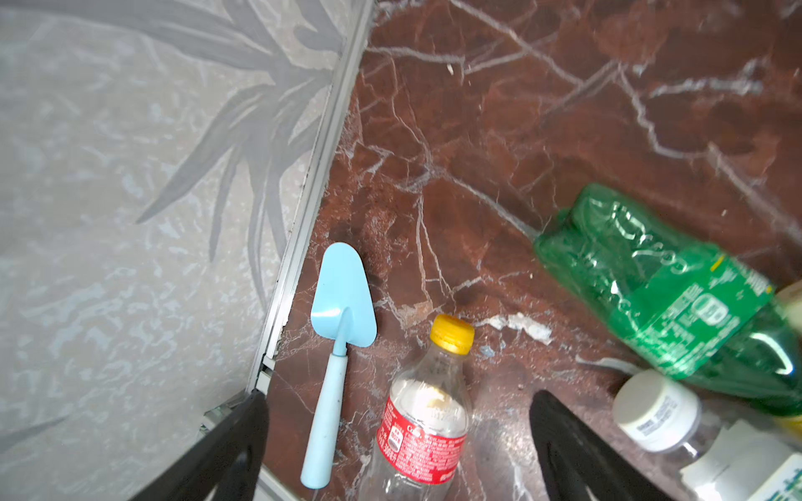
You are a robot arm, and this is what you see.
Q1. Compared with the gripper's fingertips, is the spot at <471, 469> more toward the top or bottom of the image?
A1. bottom

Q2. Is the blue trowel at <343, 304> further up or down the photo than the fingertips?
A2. up

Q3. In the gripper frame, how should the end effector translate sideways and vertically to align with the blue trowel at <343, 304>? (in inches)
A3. left: 2.0 inches / down: 3.1 inches

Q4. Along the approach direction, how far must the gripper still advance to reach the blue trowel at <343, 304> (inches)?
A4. 6.3 inches

